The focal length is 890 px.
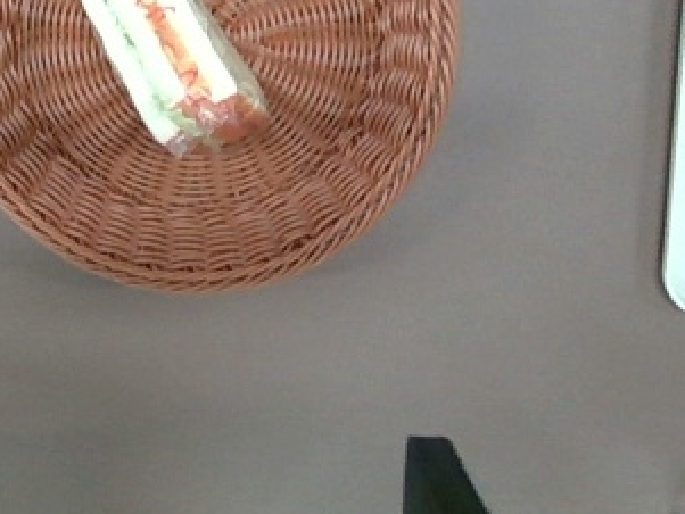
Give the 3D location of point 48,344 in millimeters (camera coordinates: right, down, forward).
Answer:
(-198, 59, 583)

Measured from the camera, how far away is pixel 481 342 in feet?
2.044

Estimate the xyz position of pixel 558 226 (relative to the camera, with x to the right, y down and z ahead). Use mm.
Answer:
(138, -22, 600)

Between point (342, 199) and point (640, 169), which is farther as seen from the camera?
point (640, 169)

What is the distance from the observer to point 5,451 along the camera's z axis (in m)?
0.607

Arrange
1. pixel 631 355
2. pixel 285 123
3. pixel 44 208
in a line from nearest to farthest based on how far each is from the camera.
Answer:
pixel 44 208 < pixel 285 123 < pixel 631 355

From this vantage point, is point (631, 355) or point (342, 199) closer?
point (342, 199)

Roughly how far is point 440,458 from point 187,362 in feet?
1.563

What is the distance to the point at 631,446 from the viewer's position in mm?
667

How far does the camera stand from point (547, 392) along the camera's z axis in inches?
25.32

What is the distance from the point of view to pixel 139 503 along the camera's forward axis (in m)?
0.635

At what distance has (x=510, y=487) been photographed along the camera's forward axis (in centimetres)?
66.7

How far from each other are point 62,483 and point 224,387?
5.39 inches

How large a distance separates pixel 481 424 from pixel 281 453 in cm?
14.0

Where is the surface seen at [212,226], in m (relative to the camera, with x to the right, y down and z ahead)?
(-0.081, -0.019, 0.543)

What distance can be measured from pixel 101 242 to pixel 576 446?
0.365 metres

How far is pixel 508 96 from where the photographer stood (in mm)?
565

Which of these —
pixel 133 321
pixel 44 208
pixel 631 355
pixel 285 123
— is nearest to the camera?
pixel 44 208

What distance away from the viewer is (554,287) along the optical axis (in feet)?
2.020

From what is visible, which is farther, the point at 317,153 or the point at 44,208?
the point at 317,153

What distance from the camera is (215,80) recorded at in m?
0.415

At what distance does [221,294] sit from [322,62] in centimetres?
16.8

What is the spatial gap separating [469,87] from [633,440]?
11.12 inches
